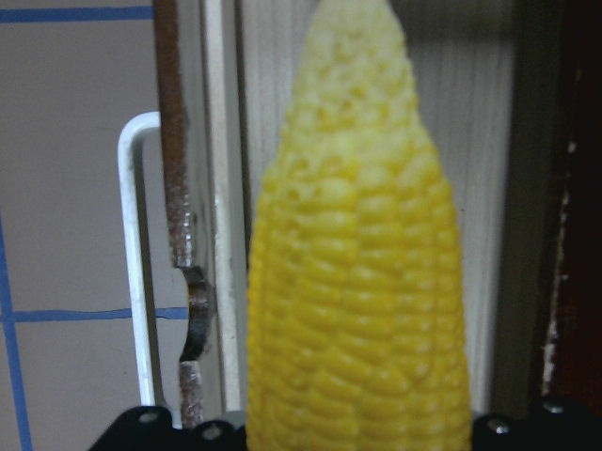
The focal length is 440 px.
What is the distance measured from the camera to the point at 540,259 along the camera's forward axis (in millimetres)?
133

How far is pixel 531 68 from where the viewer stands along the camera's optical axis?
0.394 ft

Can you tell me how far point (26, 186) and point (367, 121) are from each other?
36.1cm

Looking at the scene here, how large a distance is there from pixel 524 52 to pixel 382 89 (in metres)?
0.063

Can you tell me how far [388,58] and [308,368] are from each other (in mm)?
61

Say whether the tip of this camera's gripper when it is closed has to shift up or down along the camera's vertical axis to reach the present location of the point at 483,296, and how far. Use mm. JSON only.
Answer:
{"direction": "up", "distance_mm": 34}

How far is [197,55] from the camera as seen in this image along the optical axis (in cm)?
10.8

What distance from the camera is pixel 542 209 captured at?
0.129 metres

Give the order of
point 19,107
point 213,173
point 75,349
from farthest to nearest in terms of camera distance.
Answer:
point 75,349
point 19,107
point 213,173

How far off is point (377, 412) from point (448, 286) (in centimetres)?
2.8

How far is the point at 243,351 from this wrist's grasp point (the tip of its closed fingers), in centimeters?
4.7

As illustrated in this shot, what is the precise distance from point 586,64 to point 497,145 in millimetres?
29

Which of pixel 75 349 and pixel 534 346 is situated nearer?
pixel 534 346

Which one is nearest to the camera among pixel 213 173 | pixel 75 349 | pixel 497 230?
pixel 213 173

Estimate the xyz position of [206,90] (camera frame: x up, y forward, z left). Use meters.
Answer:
(0.034, 0.111, 0.025)

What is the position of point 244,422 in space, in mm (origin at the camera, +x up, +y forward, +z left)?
(-51, 111, 16)

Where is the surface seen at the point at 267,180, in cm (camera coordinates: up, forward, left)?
(0.9, 9.3, 0.8)

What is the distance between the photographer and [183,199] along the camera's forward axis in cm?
11.2

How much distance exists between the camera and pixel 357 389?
0.079 metres

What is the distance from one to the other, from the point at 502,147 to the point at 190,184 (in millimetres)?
90

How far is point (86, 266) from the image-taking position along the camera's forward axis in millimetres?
366

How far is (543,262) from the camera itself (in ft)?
0.433

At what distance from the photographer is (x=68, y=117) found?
345 mm

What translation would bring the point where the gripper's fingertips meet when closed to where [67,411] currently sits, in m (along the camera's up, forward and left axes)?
(-0.108, 0.225, 0.224)

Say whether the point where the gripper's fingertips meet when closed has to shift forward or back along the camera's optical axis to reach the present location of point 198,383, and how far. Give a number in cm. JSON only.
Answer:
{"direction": "back", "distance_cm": 3.4}

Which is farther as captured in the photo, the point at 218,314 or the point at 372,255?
the point at 218,314
